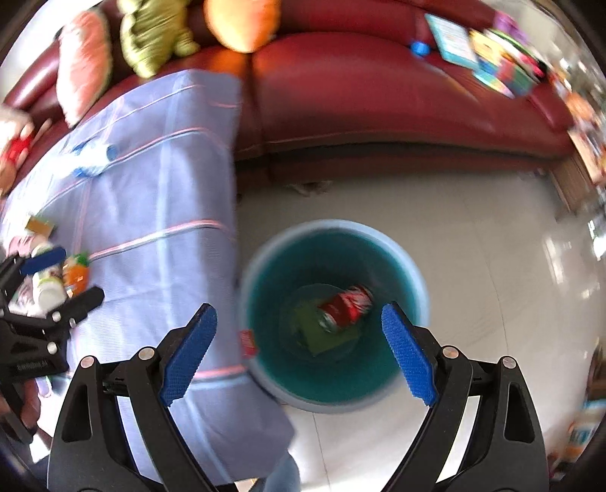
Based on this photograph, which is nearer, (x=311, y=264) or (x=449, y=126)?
(x=311, y=264)

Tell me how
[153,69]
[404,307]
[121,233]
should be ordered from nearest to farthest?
[121,233] < [404,307] < [153,69]

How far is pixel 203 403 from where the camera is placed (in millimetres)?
162

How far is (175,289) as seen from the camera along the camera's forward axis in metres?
0.20

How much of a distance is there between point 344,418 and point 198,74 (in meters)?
0.96

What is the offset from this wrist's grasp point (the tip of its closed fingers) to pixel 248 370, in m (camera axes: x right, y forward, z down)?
(-0.048, 0.059, 0.079)

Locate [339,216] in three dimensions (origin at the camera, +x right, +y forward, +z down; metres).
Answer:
(0.136, 0.769, -0.093)

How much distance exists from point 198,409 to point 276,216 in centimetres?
65.4

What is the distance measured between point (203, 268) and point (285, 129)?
359 millimetres

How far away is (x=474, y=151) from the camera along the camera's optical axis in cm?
58.3

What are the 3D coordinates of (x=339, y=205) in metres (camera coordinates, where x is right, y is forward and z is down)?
(0.138, 0.782, -0.132)

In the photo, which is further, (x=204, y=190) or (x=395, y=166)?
(x=395, y=166)

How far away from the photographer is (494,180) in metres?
0.85

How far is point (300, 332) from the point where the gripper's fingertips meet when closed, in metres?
0.32

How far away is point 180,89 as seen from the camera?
1.086ft

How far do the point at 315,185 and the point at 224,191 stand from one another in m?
0.53

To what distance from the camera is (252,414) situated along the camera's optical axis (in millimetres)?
165

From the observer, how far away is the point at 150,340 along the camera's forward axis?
7.14 inches

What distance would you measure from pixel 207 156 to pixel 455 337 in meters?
0.85

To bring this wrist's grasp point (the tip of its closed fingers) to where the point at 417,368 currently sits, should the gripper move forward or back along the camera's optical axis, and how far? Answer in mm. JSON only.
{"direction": "back", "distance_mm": 60}

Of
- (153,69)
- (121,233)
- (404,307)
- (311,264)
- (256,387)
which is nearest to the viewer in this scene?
(256,387)

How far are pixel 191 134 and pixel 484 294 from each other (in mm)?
1000

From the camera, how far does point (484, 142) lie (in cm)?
51.3

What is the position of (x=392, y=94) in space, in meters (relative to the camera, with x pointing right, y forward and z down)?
(0.222, 0.442, -0.360)

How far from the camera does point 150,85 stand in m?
0.35

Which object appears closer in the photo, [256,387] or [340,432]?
[256,387]

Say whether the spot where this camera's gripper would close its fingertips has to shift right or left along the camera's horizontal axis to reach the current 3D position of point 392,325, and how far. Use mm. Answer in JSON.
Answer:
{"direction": "right", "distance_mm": 43}
